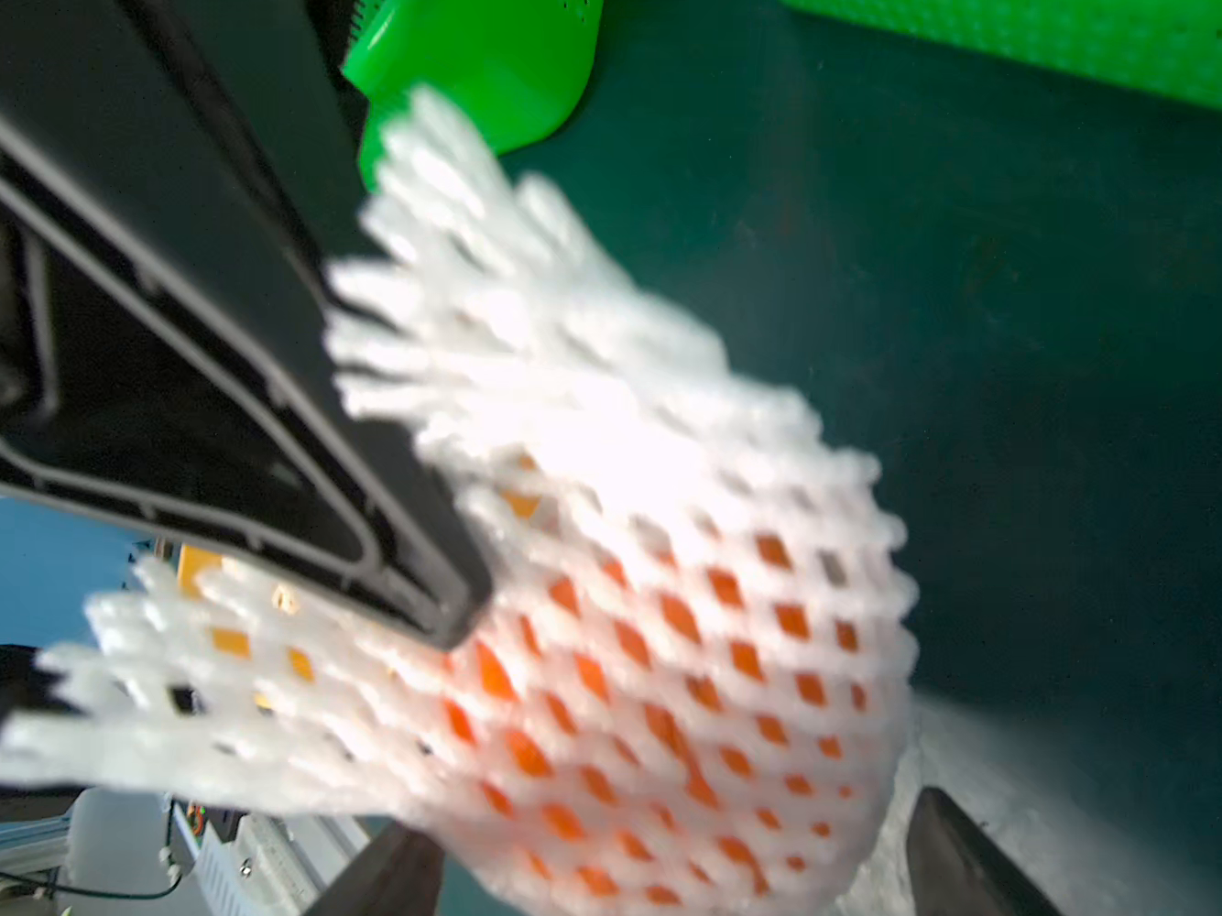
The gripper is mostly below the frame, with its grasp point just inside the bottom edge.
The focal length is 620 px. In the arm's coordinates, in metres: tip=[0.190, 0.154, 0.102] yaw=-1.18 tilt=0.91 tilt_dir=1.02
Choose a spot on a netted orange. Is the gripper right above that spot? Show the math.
Netted orange: pixel (638, 714)
Where the gripper would land: (664, 839)
Gap right in the image: about 0.003 m
Gap up in the image: about 0.018 m
Image right, in the arm's axes = (cos(yaw), sin(yaw)) = (cos(-1.18), sin(-1.18)) = (0.381, -0.925)
Image up, in the arm's axes = (-sin(yaw), cos(yaw)) = (0.925, 0.381)
Move = gap right * image right + gap up * image up = 0.003 * (0.381, -0.925) + 0.018 * (0.925, 0.381) = (0.018, 0.004) m
Goal = tip + move = (0.190, 0.154) + (0.018, 0.004) = (0.208, 0.158) m
Length of the move = sqrt(0.018^2 + 0.004^2) = 0.018 m
Lined up (within 0.02 m)? 0.018 < 0.02, so yes
